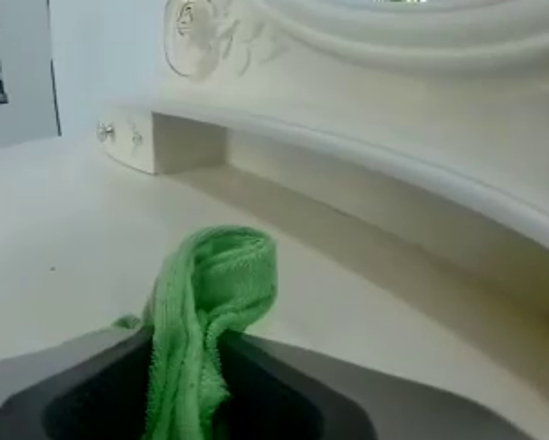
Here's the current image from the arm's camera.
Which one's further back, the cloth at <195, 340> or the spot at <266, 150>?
spot at <266, 150>
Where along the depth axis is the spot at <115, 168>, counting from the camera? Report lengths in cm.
29.2
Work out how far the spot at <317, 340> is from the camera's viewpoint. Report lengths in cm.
14.5
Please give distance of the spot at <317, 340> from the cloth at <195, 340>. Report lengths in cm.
7.3
